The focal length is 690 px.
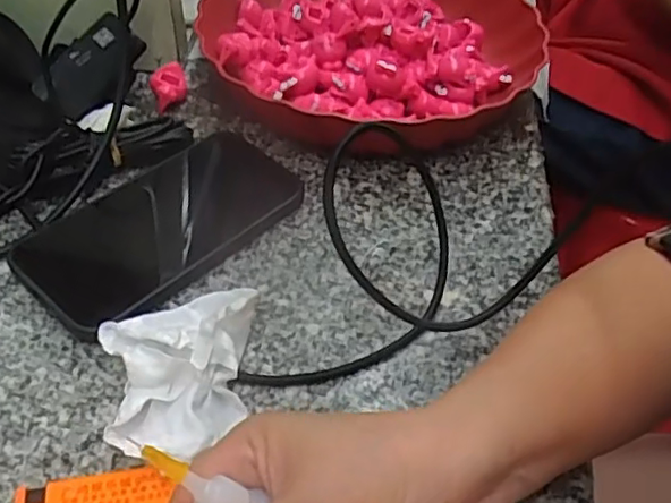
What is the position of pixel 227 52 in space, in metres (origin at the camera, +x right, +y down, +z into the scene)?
(-0.077, -0.142, 0.493)

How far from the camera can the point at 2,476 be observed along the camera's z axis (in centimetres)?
31.4

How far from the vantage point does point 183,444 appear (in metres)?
0.305

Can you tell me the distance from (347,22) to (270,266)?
7.72 inches

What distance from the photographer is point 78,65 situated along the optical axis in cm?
43.9

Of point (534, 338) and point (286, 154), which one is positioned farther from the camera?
point (286, 154)

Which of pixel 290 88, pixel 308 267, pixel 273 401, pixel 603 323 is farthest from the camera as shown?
pixel 290 88

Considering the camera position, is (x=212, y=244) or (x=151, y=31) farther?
(x=212, y=244)

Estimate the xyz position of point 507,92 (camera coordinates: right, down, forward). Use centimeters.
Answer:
(12.8, -11.9, 51.5)

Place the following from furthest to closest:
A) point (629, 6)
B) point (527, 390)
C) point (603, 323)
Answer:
point (629, 6) → point (603, 323) → point (527, 390)

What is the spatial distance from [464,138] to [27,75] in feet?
1.006

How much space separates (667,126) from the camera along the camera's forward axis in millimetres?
702

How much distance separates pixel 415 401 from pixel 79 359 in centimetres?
17.2

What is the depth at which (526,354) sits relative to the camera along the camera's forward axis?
29.8 cm

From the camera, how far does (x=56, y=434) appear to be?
32.9 cm

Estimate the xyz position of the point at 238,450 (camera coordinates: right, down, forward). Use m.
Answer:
(-0.035, 0.072, 0.251)

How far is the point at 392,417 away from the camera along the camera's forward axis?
255 mm

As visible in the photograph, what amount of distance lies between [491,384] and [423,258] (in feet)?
0.453

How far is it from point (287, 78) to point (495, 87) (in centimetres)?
15.7

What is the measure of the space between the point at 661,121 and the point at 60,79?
0.573 meters

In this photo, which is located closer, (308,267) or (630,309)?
(630,309)

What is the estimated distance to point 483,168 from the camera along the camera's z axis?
47.2 cm

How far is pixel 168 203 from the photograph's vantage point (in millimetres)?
641
